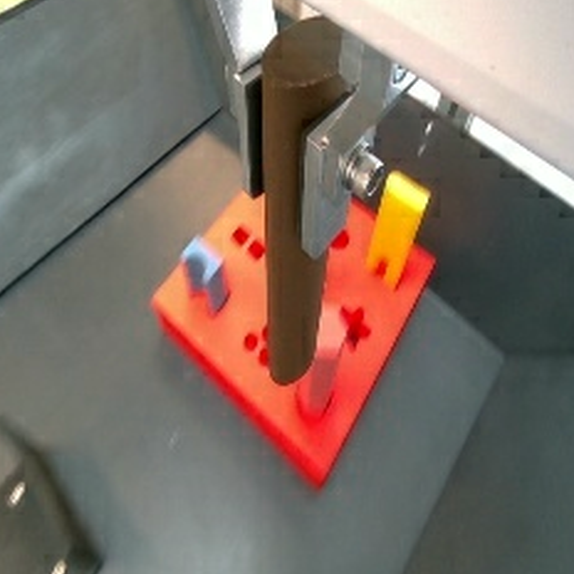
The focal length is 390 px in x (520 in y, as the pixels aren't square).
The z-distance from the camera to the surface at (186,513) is 0.38 m.
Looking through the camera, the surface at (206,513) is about 0.38 m away.
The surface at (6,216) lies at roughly 0.47 m from the camera.
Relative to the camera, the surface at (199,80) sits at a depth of 0.60 m.
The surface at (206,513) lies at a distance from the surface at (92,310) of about 0.23 m.
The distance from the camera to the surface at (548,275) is 0.40 m.
